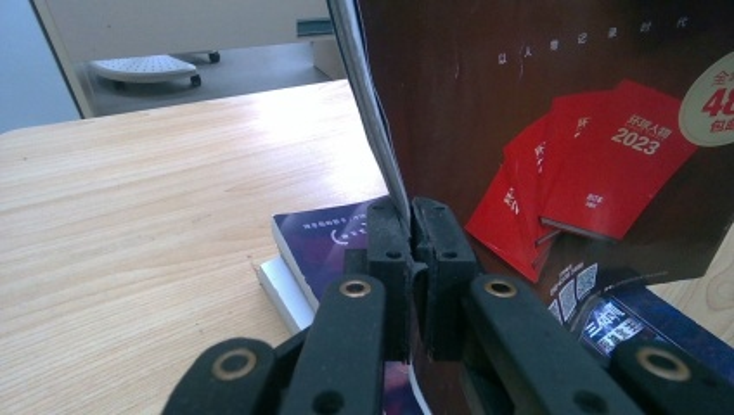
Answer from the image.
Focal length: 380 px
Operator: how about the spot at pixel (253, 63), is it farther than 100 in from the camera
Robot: no
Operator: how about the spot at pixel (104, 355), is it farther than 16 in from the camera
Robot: no
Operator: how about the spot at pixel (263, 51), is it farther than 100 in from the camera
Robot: no
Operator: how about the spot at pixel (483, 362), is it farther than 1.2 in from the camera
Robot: yes
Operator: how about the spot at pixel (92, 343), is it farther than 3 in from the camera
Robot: yes
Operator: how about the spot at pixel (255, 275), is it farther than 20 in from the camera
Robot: no
